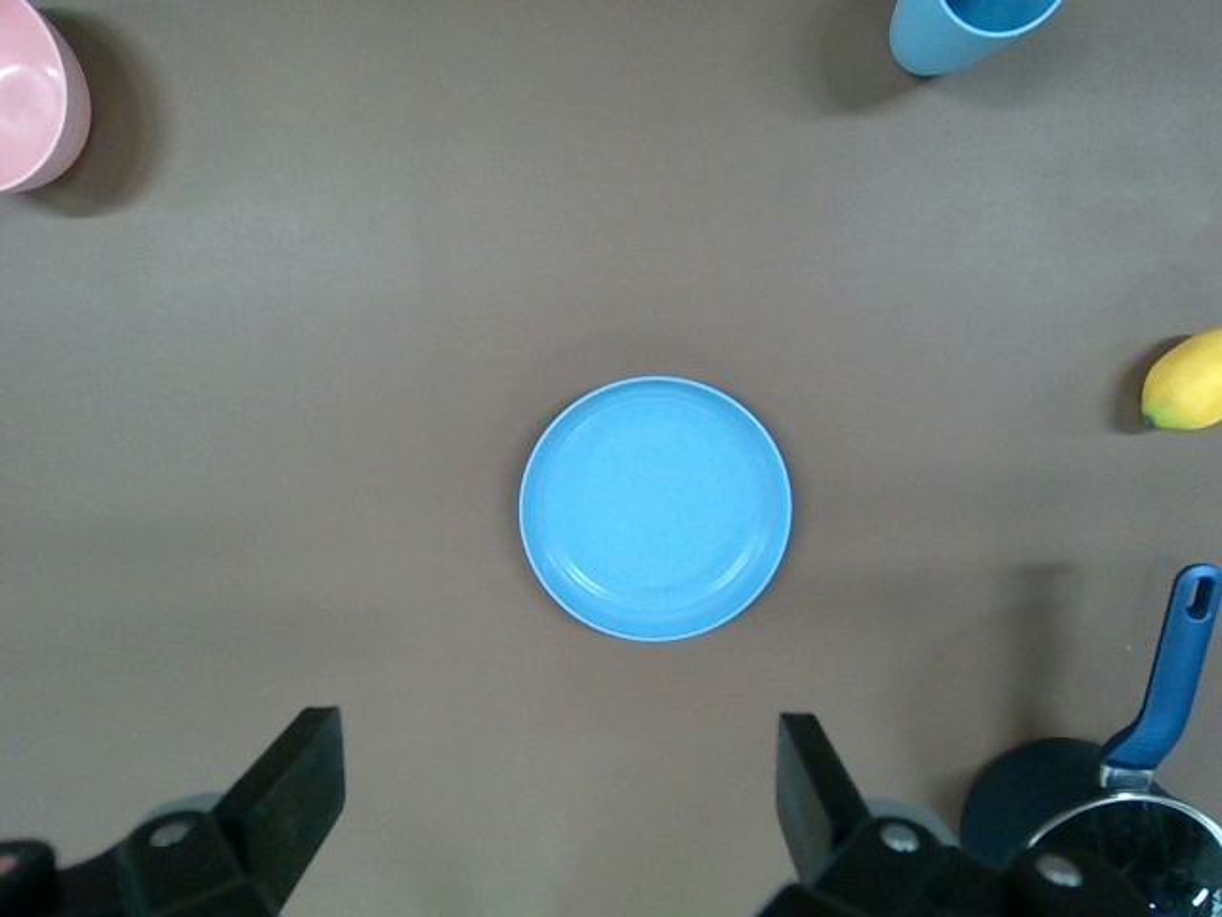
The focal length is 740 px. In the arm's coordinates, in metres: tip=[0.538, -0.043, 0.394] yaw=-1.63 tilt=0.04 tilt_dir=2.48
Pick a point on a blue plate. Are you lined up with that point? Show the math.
Blue plate: pixel (655, 511)
Going straight down, the gripper lands at: (608, 463)
Error right in the image ≈ 0.035 m
Error up in the image ≈ -0.036 m
Image right, in the arm's axes = (cos(yaw), sin(yaw)) = (cos(-1.63), sin(-1.63)) = (-0.059, -0.998)
Image up, in the arm's axes = (-sin(yaw), cos(yaw)) = (0.998, -0.059)
Move = error right × image right + error up × image up = 0.035 × (-0.059, -0.998) + (-0.036) × (0.998, -0.059) = (-0.038, -0.033) m
Goal = tip + move = (0.538, -0.043) + (-0.038, -0.033) = (0.500, -0.076) m
Distance to move = √((-0.038)² + (-0.033)²) = 0.050 m
Lined up (within 0.02 m)? 0.050 ≥ 0.02, so no
